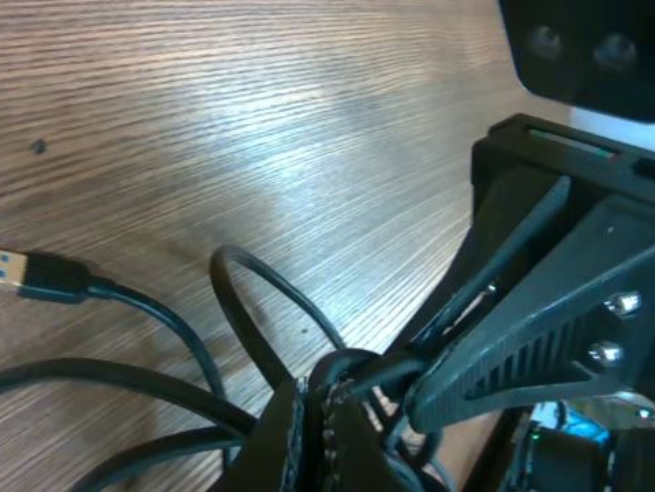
The surface at (x=168, y=190) appears at a camera distance of 18.4 cm.
The surface at (x=489, y=86) appears at a camera distance of 43.0 cm.
The surface at (x=171, y=286) appears at a camera distance of 18.5 cm.
The surface at (x=360, y=133) appears at a camera distance of 28.2 cm.
The surface at (x=48, y=459) appears at a camera distance of 15.0 cm.
The surface at (x=425, y=115) appears at a camera distance of 34.0 cm.
